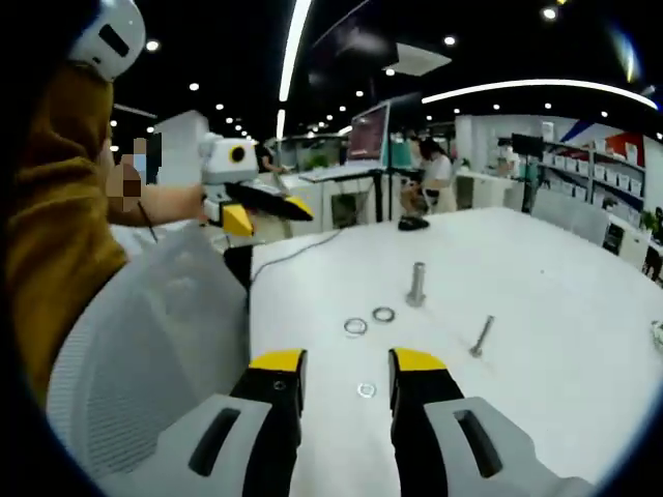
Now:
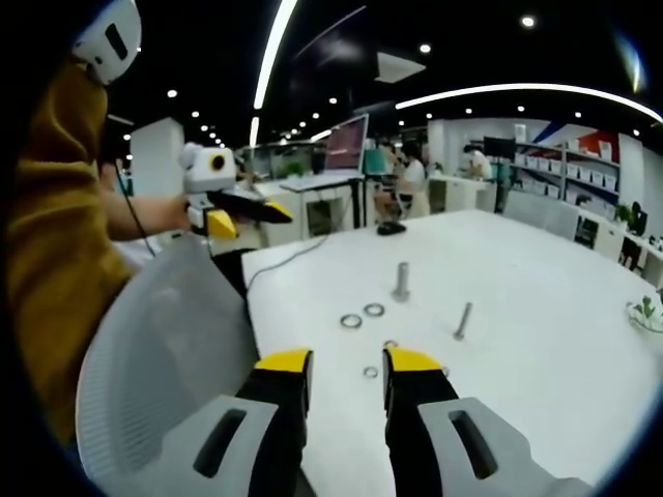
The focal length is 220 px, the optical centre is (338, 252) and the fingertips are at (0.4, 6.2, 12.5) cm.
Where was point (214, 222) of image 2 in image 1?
[229, 216]
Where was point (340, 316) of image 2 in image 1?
[345, 319]
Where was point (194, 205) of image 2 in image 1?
[210, 197]
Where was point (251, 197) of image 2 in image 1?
[271, 190]
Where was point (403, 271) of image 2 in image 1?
[419, 272]
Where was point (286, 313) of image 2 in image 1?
[291, 310]
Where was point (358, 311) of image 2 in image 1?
[367, 314]
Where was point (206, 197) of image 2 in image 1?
[224, 189]
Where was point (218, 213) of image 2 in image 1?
[234, 208]
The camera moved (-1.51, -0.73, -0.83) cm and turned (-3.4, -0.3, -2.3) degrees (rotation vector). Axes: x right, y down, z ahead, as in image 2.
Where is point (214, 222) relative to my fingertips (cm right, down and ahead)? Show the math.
In image 1: (229, 216)
Lens distortion: too large to triangulate
Estimated depth: about 20.9 cm
Right of the camera: about -13.4 cm
Down from the camera: about -3.3 cm
From the fingertips = (right, down, depth) - fingertips = (-13.4, -3.3, 20.9) - (0.4, 6.2, 12.5) = (-13.8, -9.5, 8.4) cm
If I closed now, would that point be between the fingertips? no
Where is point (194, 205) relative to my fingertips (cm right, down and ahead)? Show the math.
In image 1: (210, 197)
Lens distortion: too large to triangulate
Estimated depth: about 22.6 cm
Right of the camera: about -17.9 cm
Down from the camera: about -5.9 cm
From the fingertips = (right, down, depth) - fingertips = (-17.9, -5.9, 22.6) - (0.4, 6.2, 12.5) = (-18.3, -12.1, 10.1) cm
If I closed now, would that point be between the fingertips? no
